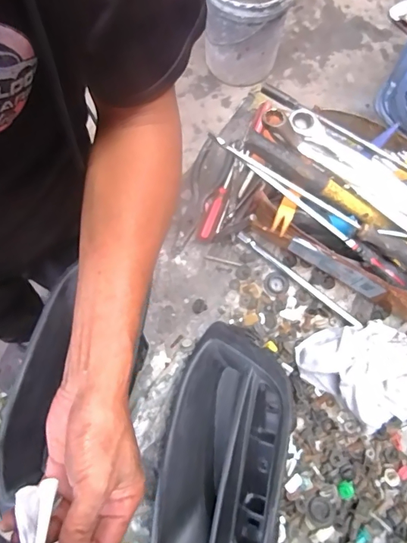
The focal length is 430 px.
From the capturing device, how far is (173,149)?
0.380m

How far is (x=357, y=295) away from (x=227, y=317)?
6.89 inches

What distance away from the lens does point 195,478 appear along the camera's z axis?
0.499 m

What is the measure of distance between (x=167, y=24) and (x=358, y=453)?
0.493 meters

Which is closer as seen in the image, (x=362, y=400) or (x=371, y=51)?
(x=362, y=400)

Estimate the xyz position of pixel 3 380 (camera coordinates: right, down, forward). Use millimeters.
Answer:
(-572, 306, 1255)

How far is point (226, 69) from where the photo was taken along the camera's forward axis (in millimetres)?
1452

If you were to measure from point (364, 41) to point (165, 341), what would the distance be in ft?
5.234

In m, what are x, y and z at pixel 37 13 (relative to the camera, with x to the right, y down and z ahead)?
(-0.091, -0.141, 0.225)

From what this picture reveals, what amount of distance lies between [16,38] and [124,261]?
0.183 metres

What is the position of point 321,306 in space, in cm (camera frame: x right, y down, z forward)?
(15.4, 4.4, 56.8)

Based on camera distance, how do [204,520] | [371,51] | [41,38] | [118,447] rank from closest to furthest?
[41,38] → [118,447] → [204,520] → [371,51]

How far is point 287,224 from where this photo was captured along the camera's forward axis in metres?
0.496

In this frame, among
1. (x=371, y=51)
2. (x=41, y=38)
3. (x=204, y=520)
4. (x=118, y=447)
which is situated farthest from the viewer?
(x=371, y=51)

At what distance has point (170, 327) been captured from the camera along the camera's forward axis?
56.4cm

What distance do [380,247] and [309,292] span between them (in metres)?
0.112

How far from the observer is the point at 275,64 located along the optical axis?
1573 millimetres

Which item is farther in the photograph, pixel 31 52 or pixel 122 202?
pixel 122 202

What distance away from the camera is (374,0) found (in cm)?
165.8

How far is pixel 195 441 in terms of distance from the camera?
513mm

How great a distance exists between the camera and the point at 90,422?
33.3 centimetres

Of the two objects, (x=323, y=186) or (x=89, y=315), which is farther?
(x=323, y=186)

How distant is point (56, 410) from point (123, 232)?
0.153 metres
